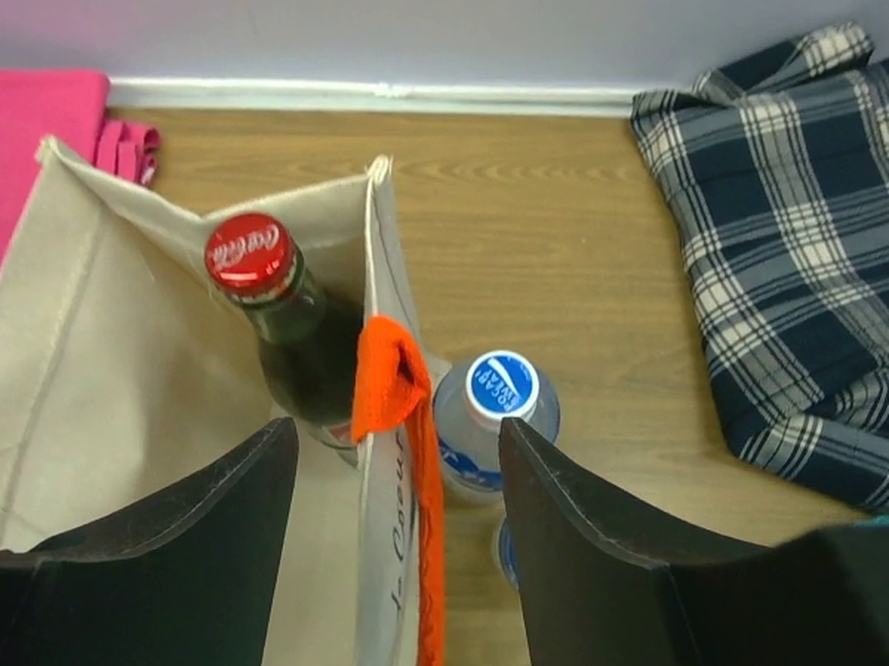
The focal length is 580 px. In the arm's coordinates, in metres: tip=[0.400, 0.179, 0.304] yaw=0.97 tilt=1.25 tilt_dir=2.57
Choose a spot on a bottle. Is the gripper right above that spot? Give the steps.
Bottle: at (307, 326)
Going straight down, the gripper lands at: (419, 475)
Gap right in the image: about -0.039 m
Gap up in the image: about 0.051 m
Image right, in the arm's axes = (cos(yaw), sin(yaw)) = (cos(0.97), sin(0.97)) = (0.565, 0.825)
Image up, in the arm's axes = (-sin(yaw), cos(yaw)) = (-0.825, 0.565)
Move = gap right * image right + gap up * image up = -0.039 * (0.565, 0.825) + 0.051 * (-0.825, 0.565) = (-0.064, -0.003) m
Goal = tip + move = (0.400, 0.179) + (-0.064, -0.003) = (0.336, 0.176) m
Length of the move = sqrt((-0.064)^2 + (-0.003)^2) = 0.064 m
Lined up (within 0.02 m)? 0.064 >= 0.02, so no
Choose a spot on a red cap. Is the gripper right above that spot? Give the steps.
Red cap: at (248, 252)
Going straight down, the gripper lands at: (419, 475)
Gap right in the image: about -0.044 m
Gap up in the image: about 0.056 m
Image right, in the arm's axes = (cos(yaw), sin(yaw)) = (cos(0.97), sin(0.97)) = (0.565, 0.825)
Image up, in the arm's axes = (-sin(yaw), cos(yaw)) = (-0.825, 0.565)
Move = gap right * image right + gap up * image up = -0.044 * (0.565, 0.825) + 0.056 * (-0.825, 0.565) = (-0.071, -0.005) m
Goal = tip + move = (0.400, 0.179) + (-0.071, -0.005) = (0.329, 0.174) m
Length of the move = sqrt((-0.071)^2 + (-0.005)^2) = 0.071 m
Lined up (within 0.02 m)? 0.071 >= 0.02, so no
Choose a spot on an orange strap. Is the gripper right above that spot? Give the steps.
Orange strap: at (393, 385)
Going straight down, the gripper lands at: (419, 475)
Gap right in the image: about -0.005 m
Gap up in the image: about 0.023 m
Image right, in the arm's axes = (cos(yaw), sin(yaw)) = (cos(0.97), sin(0.97)) = (0.565, 0.825)
Image up, in the arm's axes = (-sin(yaw), cos(yaw)) = (-0.825, 0.565)
Move = gap right * image right + gap up * image up = -0.005 * (0.565, 0.825) + 0.023 * (-0.825, 0.565) = (-0.022, 0.009) m
Goal = tip + move = (0.400, 0.179) + (-0.022, 0.009) = (0.378, 0.188) m
Length of the move = sqrt((-0.022)^2 + 0.009^2) = 0.024 m
Lined up (within 0.02 m)? 0.024 >= 0.02, so no
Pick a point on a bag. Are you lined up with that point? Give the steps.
Bag: at (110, 381)
Going straight down, the gripper lands at: (419, 475)
Gap right in the image: about -0.135 m
Gap up in the image: about 0.045 m
Image right, in the arm's axes = (cos(yaw), sin(yaw)) = (cos(0.97), sin(0.97)) = (0.565, 0.825)
Image up, in the arm's axes = (-sin(yaw), cos(yaw)) = (-0.825, 0.565)
Move = gap right * image right + gap up * image up = -0.135 * (0.565, 0.825) + 0.045 * (-0.825, 0.565) = (-0.113, -0.086) m
Goal = tip + move = (0.400, 0.179) + (-0.113, -0.086) = (0.287, 0.093) m
Length of the move = sqrt((-0.113)^2 + (-0.086)^2) = 0.142 m
Lined up (within 0.02 m)? 0.142 >= 0.02, so no
